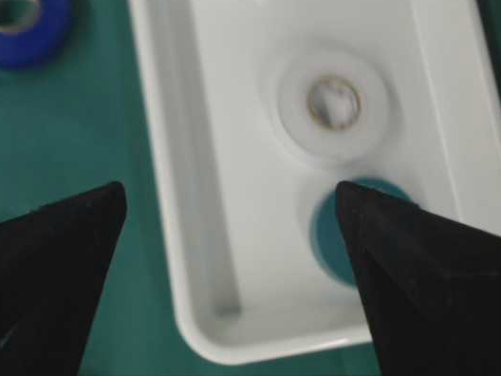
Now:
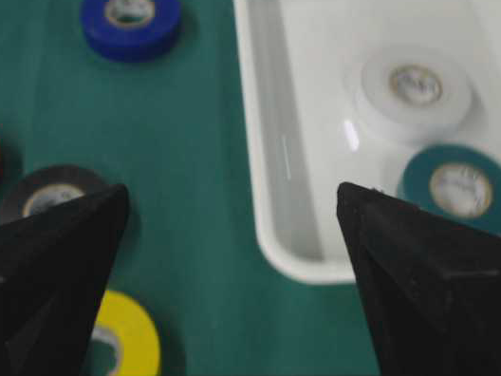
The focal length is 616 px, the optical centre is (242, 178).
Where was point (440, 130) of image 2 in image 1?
[355, 158]
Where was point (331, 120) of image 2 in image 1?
[245, 139]
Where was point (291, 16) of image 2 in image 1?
out of view
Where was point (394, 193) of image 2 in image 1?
[306, 227]
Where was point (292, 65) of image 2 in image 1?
[202, 66]
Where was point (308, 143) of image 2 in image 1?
[221, 172]
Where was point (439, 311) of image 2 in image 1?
on the gripper
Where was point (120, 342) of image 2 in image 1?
out of view
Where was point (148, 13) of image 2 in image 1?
[30, 4]
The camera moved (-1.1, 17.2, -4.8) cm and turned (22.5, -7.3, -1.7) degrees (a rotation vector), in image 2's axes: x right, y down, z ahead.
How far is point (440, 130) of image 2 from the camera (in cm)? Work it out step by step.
Match in image 1: (355, 158)
Lens distortion: small
Without the rotation = (355, 158) rotated by (-22.5, 7.3, 1.7) degrees = (447, 419)
Parallax in y = 419 − 130 = 289 px
Pixels from centre = 419 − 178 = 241 px
Depth = (focal length × move down − pixels from centre × move ahead) ÷ parallax = (616 × 17.2 − 241 × (-4.8)) ÷ 289 = (10595.2 − (-1156.8)) ÷ 289 = 11752 ÷ 289 = 40.7 cm
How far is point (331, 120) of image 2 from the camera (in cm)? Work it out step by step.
Match in image 1: (245, 139)
Lens distortion: small
Without the rotation = (245, 139) rotated by (-22.5, 7.3, 1.7) degrees = (325, 391)
Parallax in y = 391 − 120 = 271 px
Pixels from centre = 391 − 178 = 213 px
Depth = (focal length × move down − pixels from centre × move ahead) ÷ parallax = (616 × 17.2 − 213 × (-4.8)) ÷ 271 = (10595.2 − (-1022.4)) ÷ 271 = 11617.6 ÷ 271 = 42.9 cm
